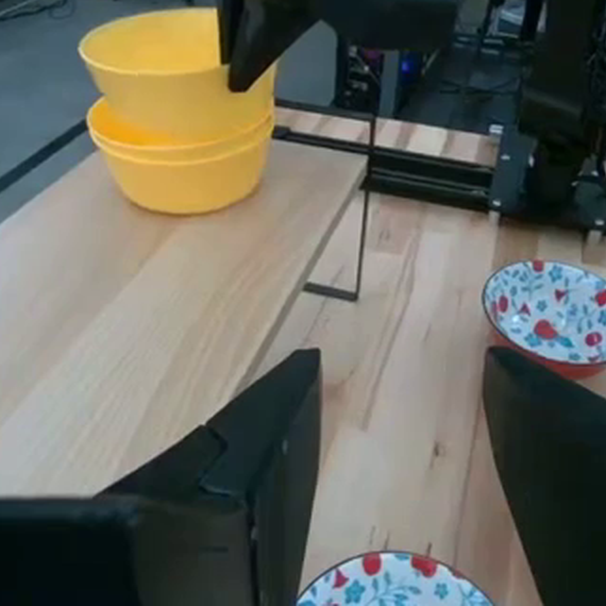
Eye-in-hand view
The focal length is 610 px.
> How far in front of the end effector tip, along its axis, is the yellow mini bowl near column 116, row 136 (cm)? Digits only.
27.5
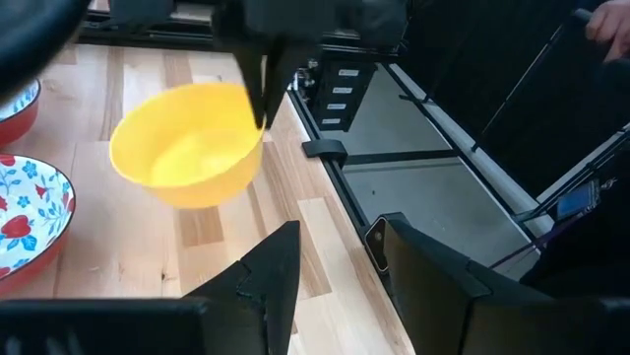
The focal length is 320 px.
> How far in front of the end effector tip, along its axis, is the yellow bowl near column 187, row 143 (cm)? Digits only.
19.2
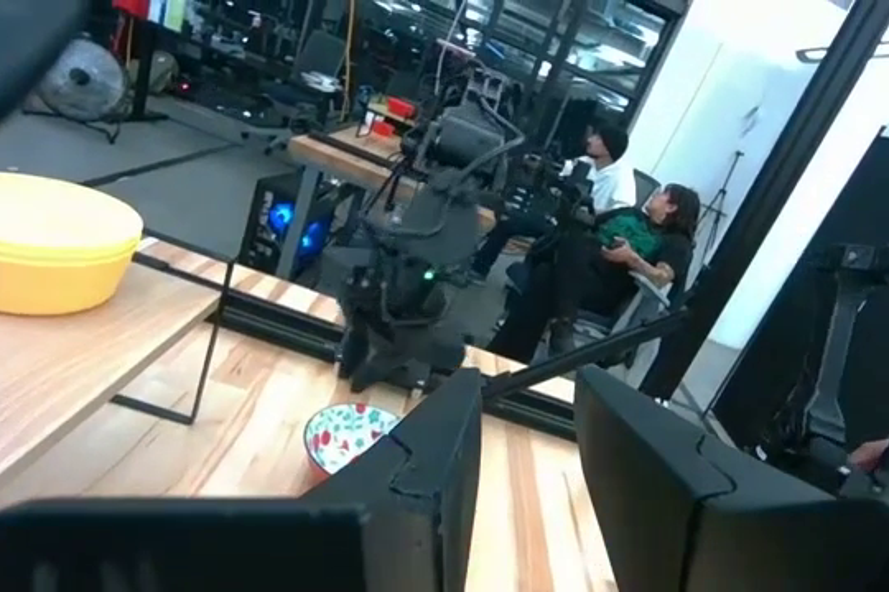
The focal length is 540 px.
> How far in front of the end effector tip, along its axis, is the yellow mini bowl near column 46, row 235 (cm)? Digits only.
22.8
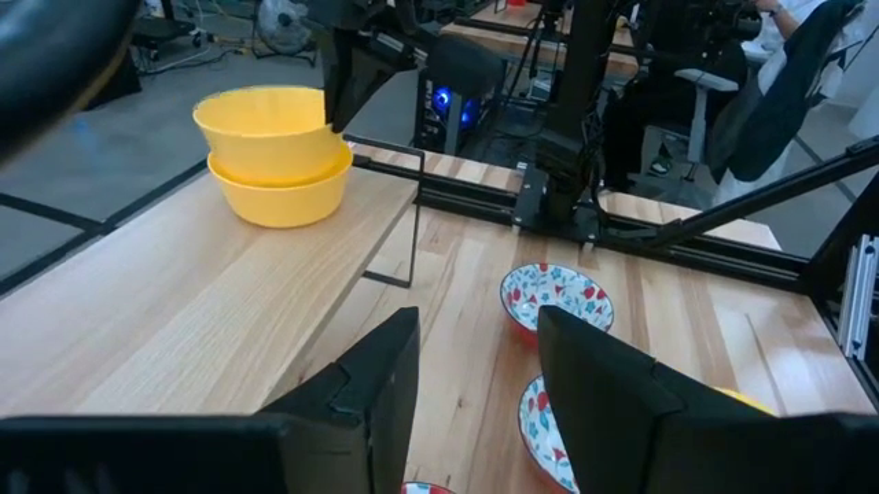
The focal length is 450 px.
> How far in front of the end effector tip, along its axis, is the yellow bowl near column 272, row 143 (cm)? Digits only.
24.3
